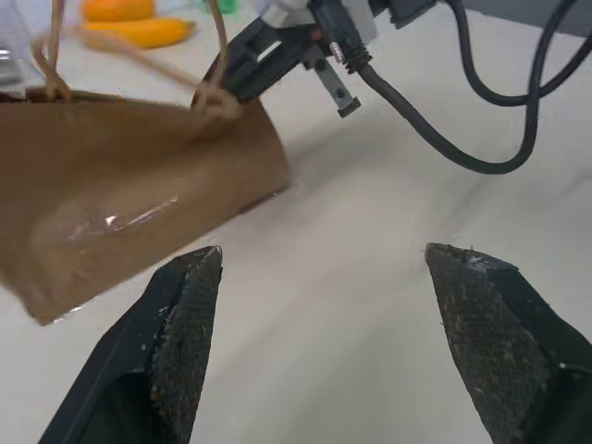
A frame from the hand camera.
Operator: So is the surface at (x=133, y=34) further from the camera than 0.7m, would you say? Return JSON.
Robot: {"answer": false}
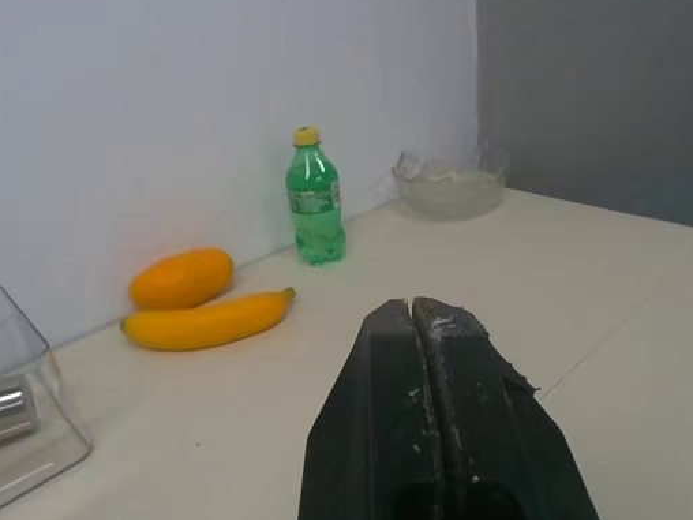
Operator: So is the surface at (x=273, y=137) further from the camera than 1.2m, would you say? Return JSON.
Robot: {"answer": false}
